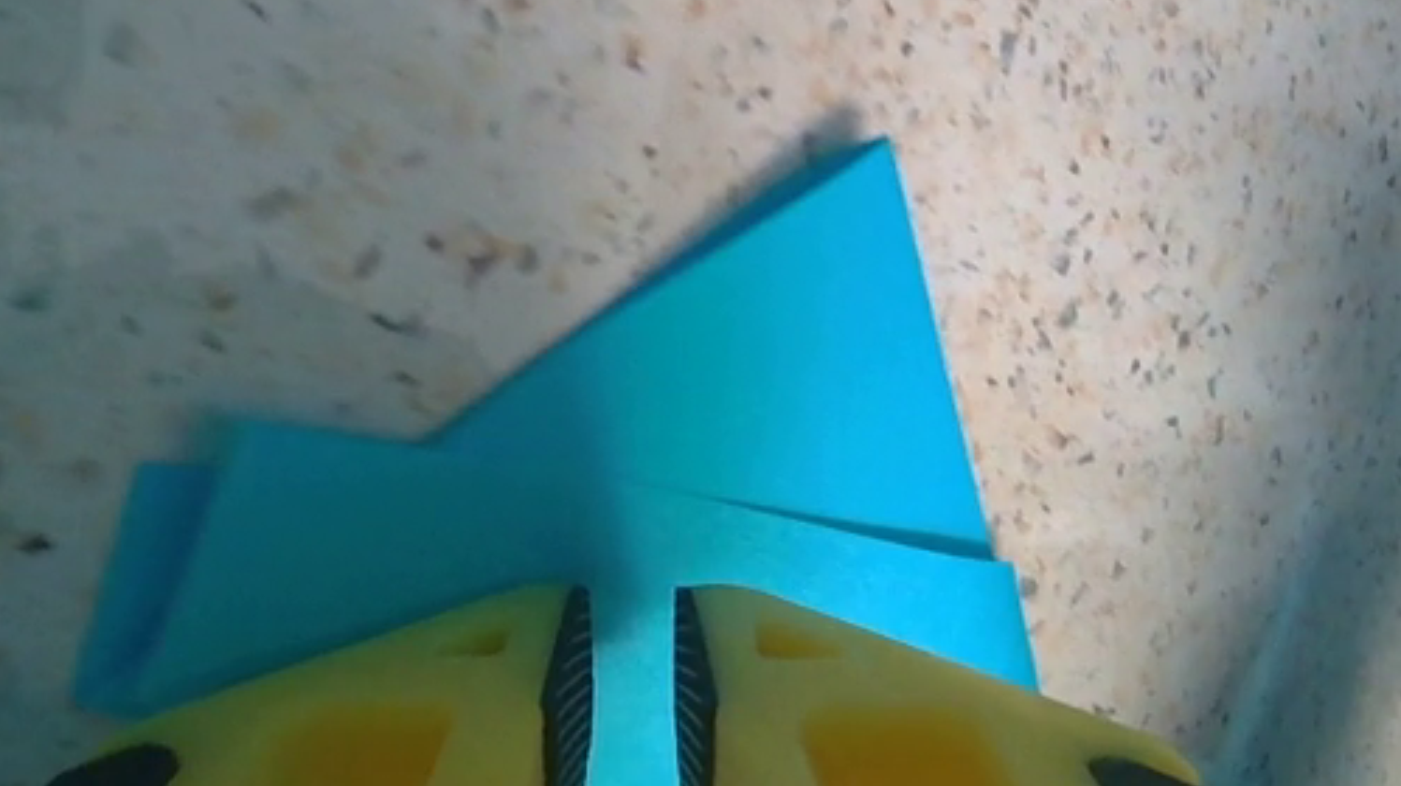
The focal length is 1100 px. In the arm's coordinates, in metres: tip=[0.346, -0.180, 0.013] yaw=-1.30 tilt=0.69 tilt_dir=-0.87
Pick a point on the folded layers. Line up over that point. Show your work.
Folded layers: pixel (762, 377)
Going straight down, the gripper lands at: (613, 623)
Offset right in the picture ≈ 0.016 m
Offset up in the picture ≈ 0.019 m
Picture right, in the arm's axes = (cos(yaw), sin(yaw)) = (cos(-1.30), sin(-1.30)) = (0.267, -0.964)
Picture up, in the arm's axes = (-sin(yaw), cos(yaw)) = (0.964, 0.267)
Move = offset right × picture right + offset up × picture up = 0.016 × (0.267, -0.964) + 0.019 × (0.964, 0.267) = (0.023, -0.010) m
Target = tip + move = (0.346, -0.180) + (0.023, -0.010) = (0.369, -0.190) m
Length of the move = √(0.023² + (-0.010)²) = 0.025 m
Lined up before the move (within 0.02 m)? 0.025 ≥ 0.02, so no
